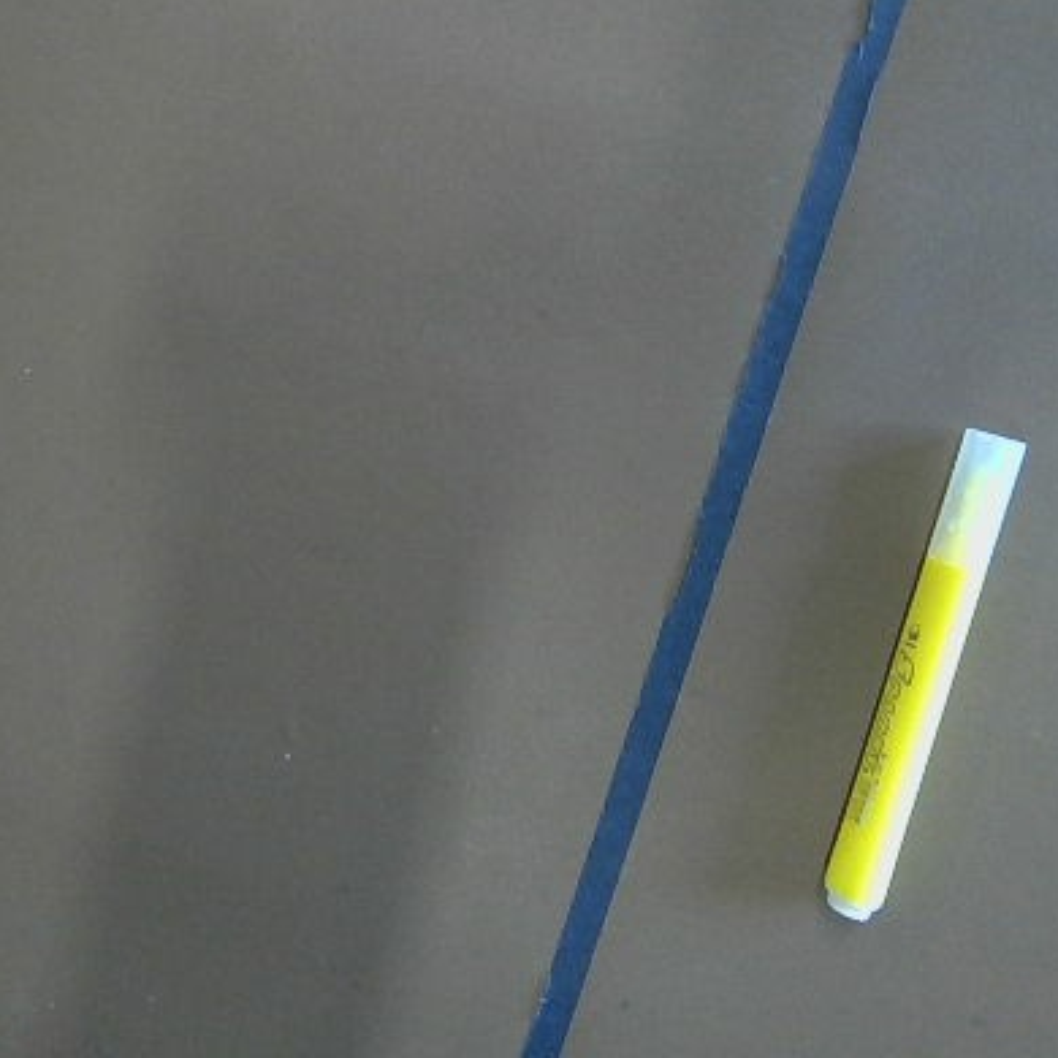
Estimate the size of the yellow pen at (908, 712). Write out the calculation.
True span ~ 13.3 cm
Endpoints: (843, 917), (997, 434)
Span in the image = sqrt((997 - 843)**2 + (917 - 434)**2) = 507 px
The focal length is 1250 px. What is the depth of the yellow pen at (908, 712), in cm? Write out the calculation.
Distance from the camera = focal length * true span / span in the image = 1250 * 13.3 / 507 = 32.8 cm
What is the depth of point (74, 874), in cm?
35.9
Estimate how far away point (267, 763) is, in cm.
35.3
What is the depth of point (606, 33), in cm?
33.9
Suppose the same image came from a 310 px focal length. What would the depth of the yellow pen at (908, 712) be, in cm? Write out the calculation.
Distance from the camera = focal length * true span / span in the image = 310 * 13.3 / 507 = 8.1 cm
